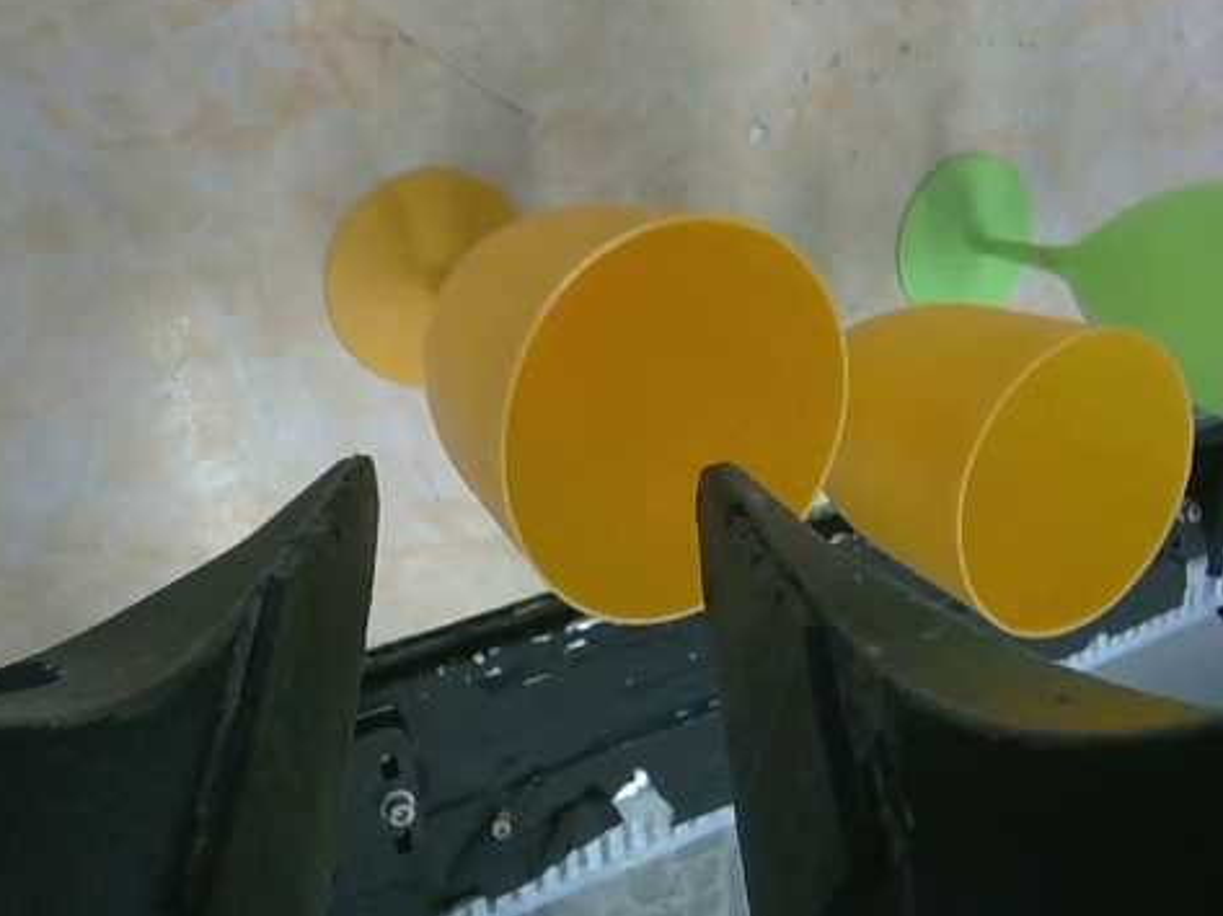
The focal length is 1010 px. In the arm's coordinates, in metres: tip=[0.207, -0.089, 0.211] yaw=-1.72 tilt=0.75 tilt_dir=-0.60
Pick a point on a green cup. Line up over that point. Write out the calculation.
Green cup: at (1221, 267)
Where the gripper would land: (317, 301)
Offset right in the image ≈ 0.249 m
Offset up in the image ≈ 0.012 m
Image right, in the arm's axes = (cos(yaw), sin(yaw)) = (cos(-1.72), sin(-1.72)) = (-0.149, -0.989)
Image up, in the arm's axes = (-sin(yaw), cos(yaw)) = (0.989, -0.149)
Move = offset right * image right + offset up * image up = 0.249 * (-0.149, -0.989) + 0.012 * (0.989, -0.149) = (-0.025, -0.248) m
New position = tip + move = (0.207, -0.089) + (-0.025, -0.248) = (0.182, -0.337) m
Distance to move = sqrt((-0.025)^2 + (-0.248)^2) = 0.249 m
Lined up to begin with (within 0.02 m)? 0.249 >= 0.02, so no
